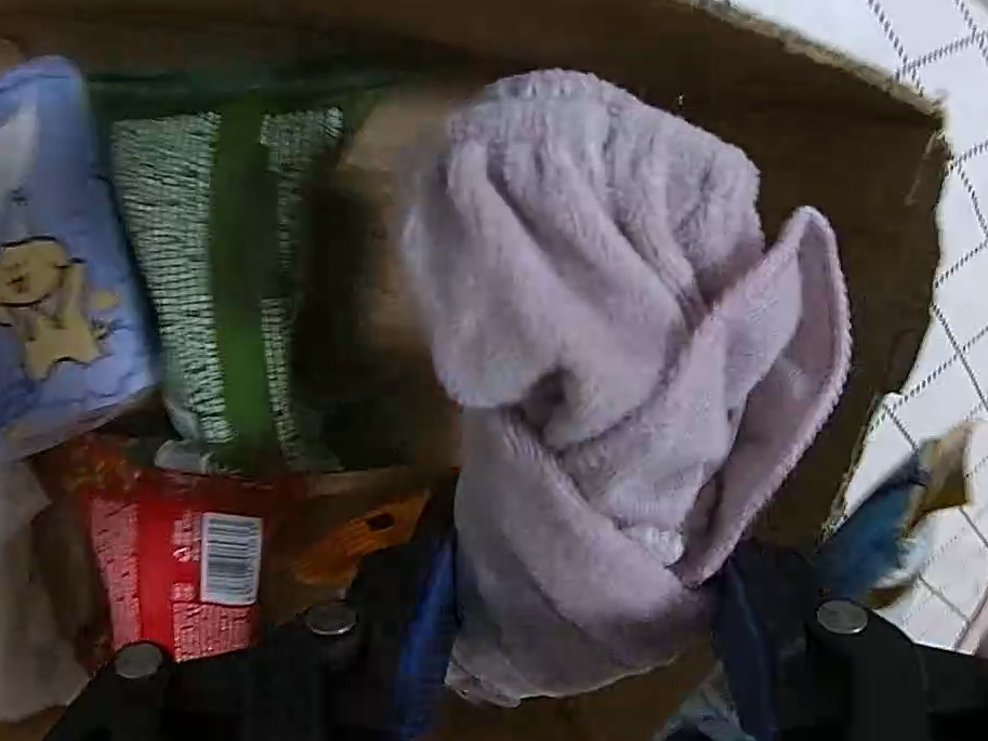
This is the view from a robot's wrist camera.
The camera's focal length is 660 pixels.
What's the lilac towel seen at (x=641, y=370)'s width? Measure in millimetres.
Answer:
56 millimetres, roughly.
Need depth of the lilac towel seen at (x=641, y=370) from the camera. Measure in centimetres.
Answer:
It's roughly 8.3 centimetres from the lens.
